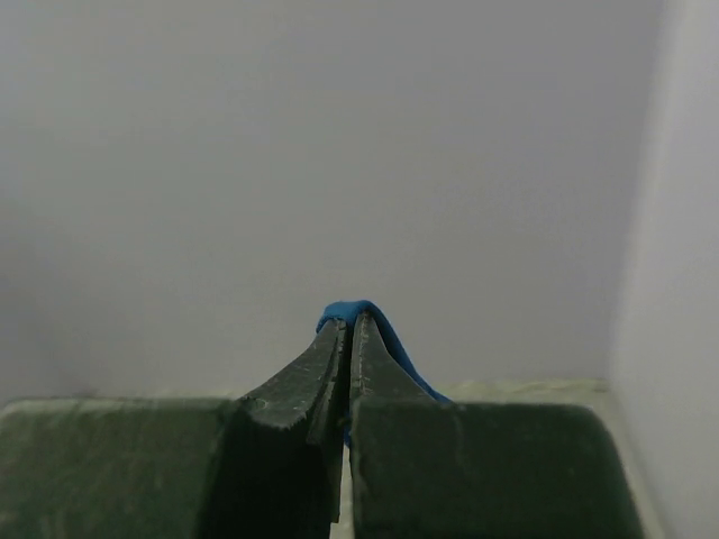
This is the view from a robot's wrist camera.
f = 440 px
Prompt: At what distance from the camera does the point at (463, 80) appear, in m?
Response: ~0.569 meters.

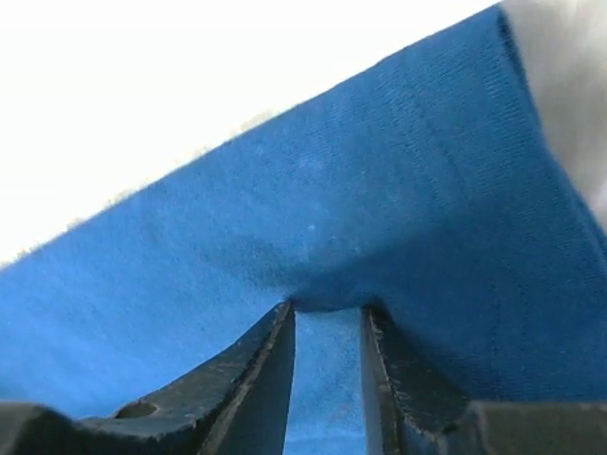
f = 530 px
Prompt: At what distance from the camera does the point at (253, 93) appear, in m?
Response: ~0.133 meters.

